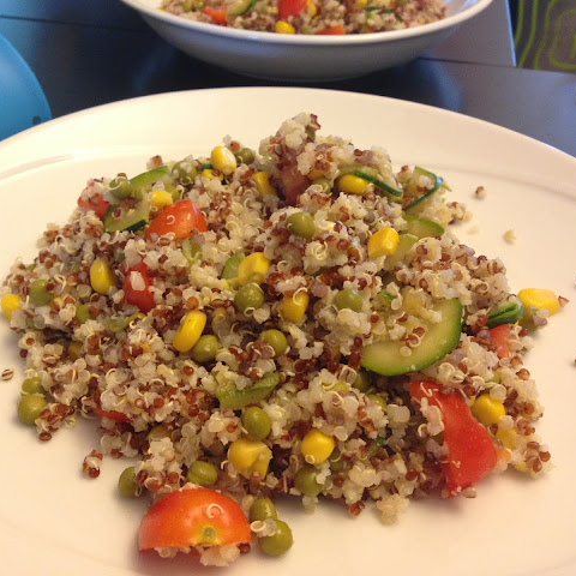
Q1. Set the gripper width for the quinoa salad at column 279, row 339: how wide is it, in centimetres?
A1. 13.4 centimetres

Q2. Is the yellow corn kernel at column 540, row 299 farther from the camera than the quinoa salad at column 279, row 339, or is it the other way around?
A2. the yellow corn kernel

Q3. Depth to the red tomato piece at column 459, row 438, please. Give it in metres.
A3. 0.229 metres

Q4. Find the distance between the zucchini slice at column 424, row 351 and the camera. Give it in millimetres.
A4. 235 millimetres

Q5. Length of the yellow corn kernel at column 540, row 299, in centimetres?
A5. 1.2 centimetres

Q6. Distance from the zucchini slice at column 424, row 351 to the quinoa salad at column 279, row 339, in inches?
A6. 1.4 inches

